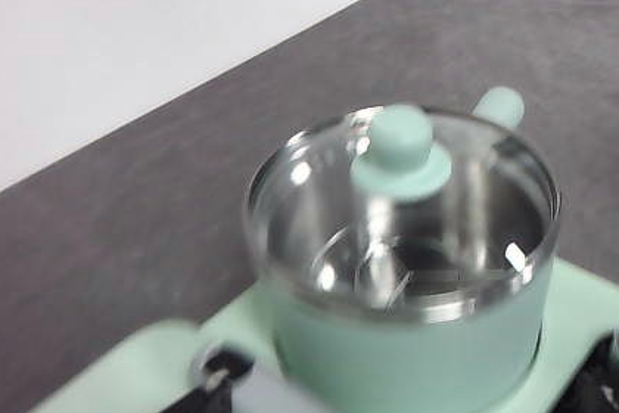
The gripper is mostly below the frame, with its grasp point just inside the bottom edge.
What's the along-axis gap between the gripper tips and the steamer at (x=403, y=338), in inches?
5.9 in
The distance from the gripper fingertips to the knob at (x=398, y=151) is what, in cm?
19.3 cm
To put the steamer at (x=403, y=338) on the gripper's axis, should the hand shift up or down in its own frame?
down
